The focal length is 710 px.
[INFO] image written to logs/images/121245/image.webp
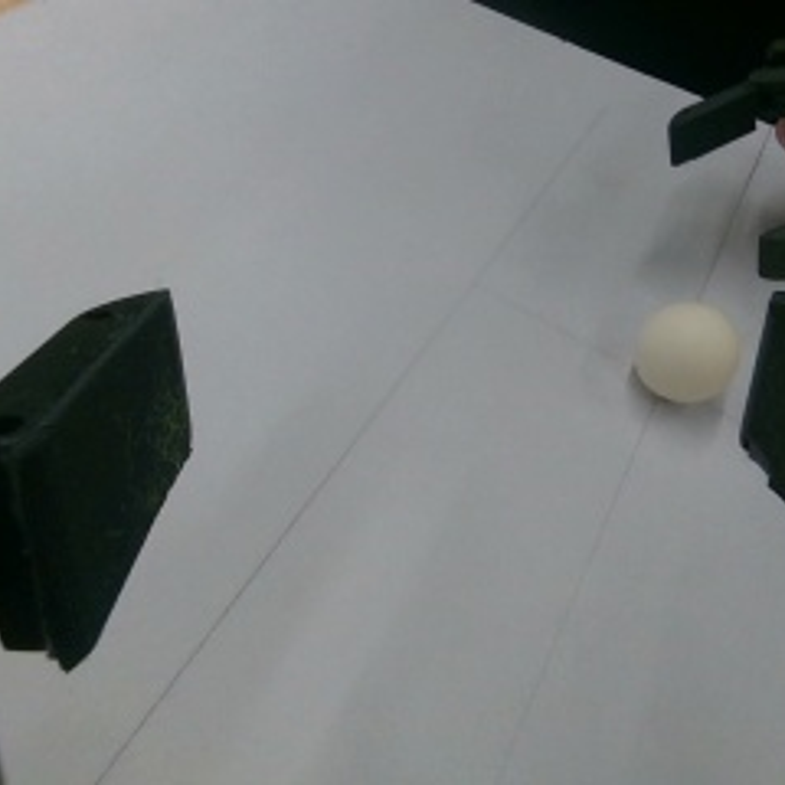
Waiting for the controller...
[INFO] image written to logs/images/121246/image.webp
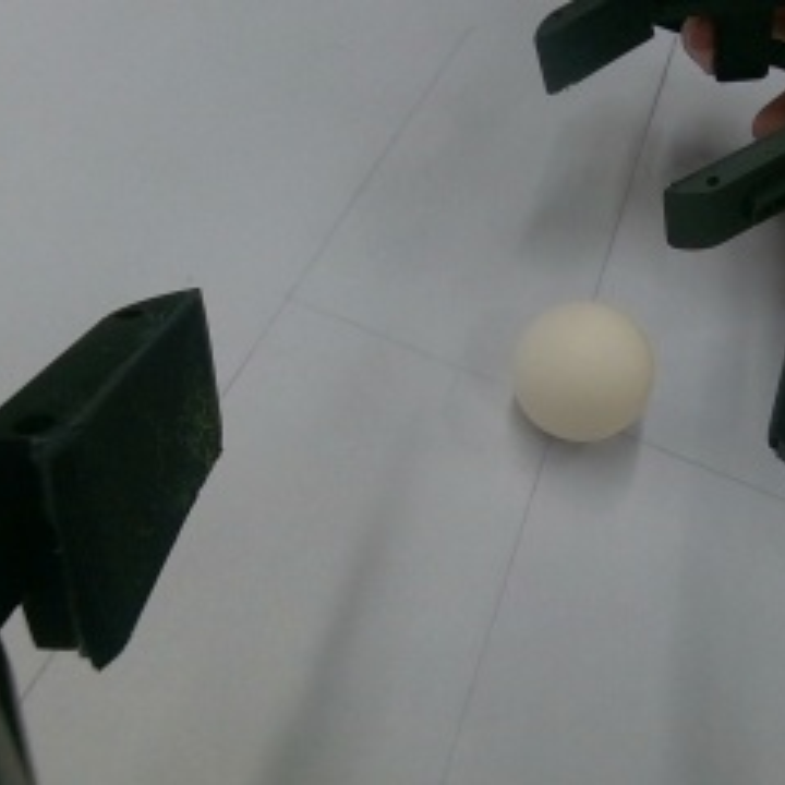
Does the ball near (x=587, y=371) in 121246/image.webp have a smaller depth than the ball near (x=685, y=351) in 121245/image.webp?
yes
